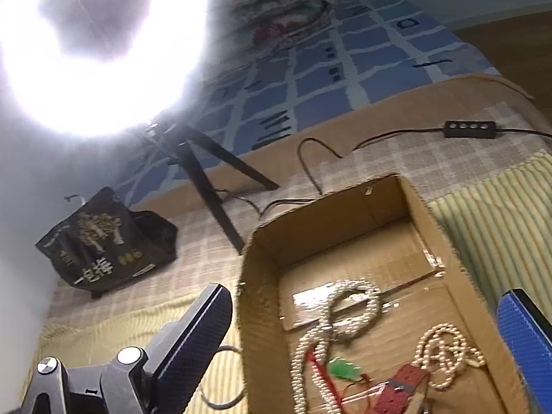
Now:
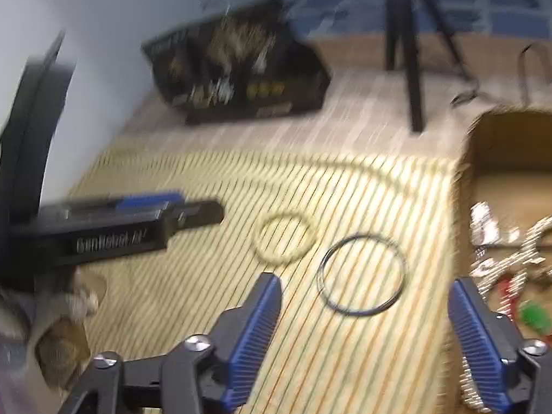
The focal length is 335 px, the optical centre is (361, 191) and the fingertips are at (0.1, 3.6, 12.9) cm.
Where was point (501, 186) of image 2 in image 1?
[299, 275]
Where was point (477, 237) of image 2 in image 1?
[289, 323]
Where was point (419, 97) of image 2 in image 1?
[231, 224]
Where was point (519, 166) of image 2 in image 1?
[310, 253]
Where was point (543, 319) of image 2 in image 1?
[350, 371]
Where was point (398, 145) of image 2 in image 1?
[228, 269]
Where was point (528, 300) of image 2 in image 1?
[335, 359]
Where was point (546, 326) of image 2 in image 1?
[354, 375]
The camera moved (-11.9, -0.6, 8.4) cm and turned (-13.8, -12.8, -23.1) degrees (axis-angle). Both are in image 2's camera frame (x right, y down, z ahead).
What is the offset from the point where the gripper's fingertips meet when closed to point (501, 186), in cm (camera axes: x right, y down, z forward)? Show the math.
Same point in image 1: (299, 275)
Lens distortion: too large to triangulate
Depth ≈ 26.2 cm
Right of the camera ≈ 11.6 cm
Down from the camera ≈ -0.4 cm
Offset = (right, down, depth) - fingertips = (11.6, -0.4, 26.2) - (0.1, 3.6, 12.9) = (11.5, -4.0, 13.3) cm
Is that point where the fingertips would close? no
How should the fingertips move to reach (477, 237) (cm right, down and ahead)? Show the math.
Same point in image 1: (289, 323)
Lens distortion: too large to triangulate
Depth ≈ 23.9 cm
Right of the camera ≈ 8.7 cm
Down from the camera ≈ 3.5 cm
Offset = (right, down, depth) - fingertips = (8.7, 3.5, 23.9) - (0.1, 3.6, 12.9) = (8.6, -0.1, 11.0) cm
Is that point where the fingertips would close? no
